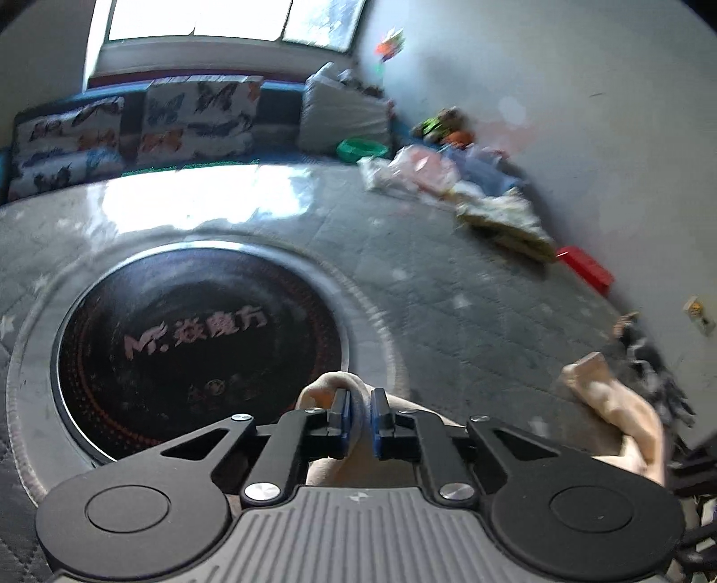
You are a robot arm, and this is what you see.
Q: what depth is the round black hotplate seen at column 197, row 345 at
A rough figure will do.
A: ~217 millimetres
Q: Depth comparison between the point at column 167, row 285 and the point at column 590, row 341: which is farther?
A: The point at column 590, row 341
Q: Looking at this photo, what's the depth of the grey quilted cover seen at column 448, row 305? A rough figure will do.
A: ~329 millimetres
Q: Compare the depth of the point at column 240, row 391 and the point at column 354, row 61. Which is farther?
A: The point at column 354, row 61
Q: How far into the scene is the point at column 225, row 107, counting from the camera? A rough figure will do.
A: ~1346 millimetres
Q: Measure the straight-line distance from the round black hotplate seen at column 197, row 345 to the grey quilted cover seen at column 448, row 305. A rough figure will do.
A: ~235 millimetres
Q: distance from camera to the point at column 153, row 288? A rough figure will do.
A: ~243 millimetres
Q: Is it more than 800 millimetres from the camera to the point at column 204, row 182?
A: No
